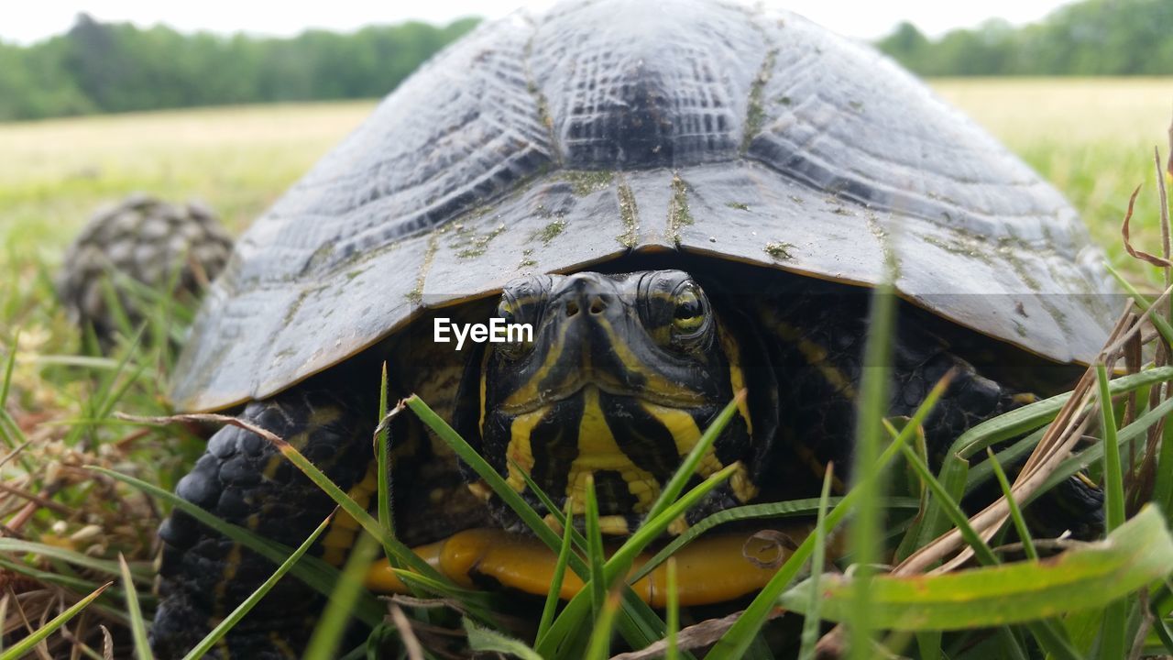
From where this photo was taken, how far away is the pine cone at column 139, row 258? (in cm) A rough figure will do. -> 34 centimeters
